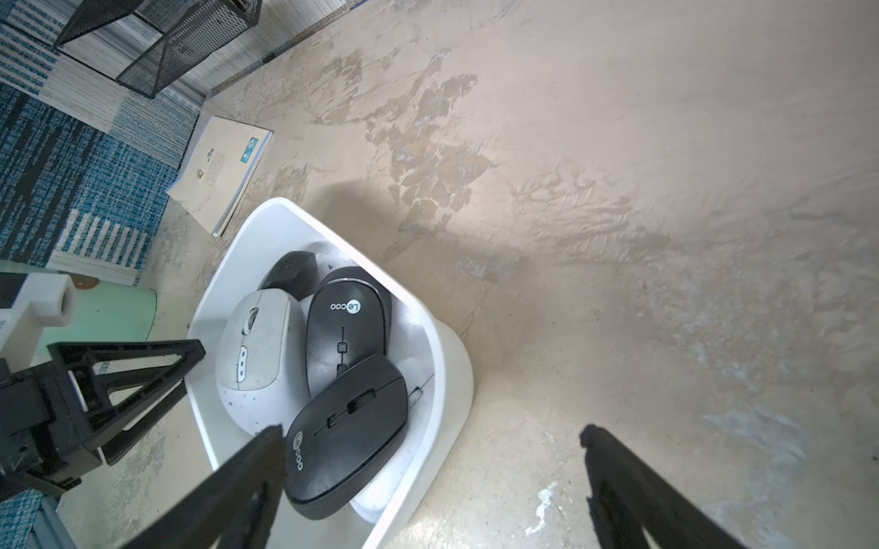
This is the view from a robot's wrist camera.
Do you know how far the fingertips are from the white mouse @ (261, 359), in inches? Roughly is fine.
7
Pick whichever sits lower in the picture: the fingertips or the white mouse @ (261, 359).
the fingertips
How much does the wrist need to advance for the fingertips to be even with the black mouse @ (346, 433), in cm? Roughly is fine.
5
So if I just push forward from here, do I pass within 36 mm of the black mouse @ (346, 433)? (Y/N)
N
